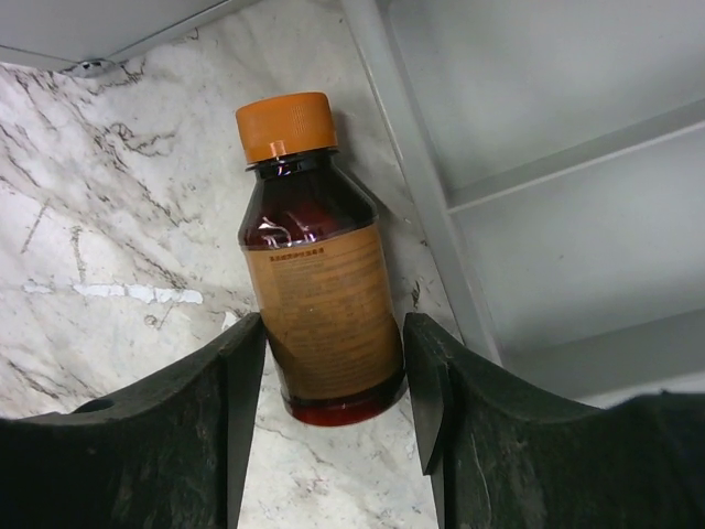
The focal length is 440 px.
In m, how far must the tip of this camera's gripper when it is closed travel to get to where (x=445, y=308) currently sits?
0.042

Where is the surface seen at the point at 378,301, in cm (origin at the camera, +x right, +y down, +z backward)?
(0.7, 1.0, -13.0)

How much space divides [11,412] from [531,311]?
0.848 ft

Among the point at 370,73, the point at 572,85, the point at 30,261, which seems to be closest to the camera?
the point at 370,73

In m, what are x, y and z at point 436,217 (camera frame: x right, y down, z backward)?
(0.022, -0.013, -0.118)

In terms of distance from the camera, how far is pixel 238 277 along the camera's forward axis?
0.573ft

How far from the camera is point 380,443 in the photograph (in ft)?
0.604

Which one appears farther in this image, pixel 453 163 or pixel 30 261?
pixel 30 261

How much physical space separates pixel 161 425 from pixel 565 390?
115mm

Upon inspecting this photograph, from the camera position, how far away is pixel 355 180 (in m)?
0.155

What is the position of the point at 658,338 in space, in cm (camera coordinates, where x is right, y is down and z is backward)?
(9.7, 2.3, -13.7)

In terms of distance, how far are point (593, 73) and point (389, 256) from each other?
8.6 centimetres

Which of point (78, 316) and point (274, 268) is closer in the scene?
point (274, 268)

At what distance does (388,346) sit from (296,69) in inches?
3.85

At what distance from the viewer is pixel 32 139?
0.574ft

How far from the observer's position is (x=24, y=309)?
7.93 inches

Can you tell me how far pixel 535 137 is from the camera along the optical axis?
0.137 meters

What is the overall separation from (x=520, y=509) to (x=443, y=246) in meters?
0.072

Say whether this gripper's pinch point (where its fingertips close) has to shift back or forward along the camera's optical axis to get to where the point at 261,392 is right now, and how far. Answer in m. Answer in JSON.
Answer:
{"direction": "forward", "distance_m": 0.039}

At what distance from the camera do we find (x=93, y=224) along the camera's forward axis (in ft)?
0.594

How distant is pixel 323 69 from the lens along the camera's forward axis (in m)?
0.146

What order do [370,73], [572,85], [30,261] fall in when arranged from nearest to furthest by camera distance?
[370,73]
[572,85]
[30,261]

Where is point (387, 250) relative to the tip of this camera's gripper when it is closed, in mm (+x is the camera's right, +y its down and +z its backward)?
(19, -24, -10)

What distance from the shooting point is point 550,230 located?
0.145 meters

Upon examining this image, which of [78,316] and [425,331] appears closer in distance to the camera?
[425,331]

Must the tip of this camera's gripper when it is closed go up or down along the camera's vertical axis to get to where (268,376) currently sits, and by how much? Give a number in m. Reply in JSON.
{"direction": "down", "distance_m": 0.029}

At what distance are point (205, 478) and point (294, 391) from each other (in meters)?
0.048
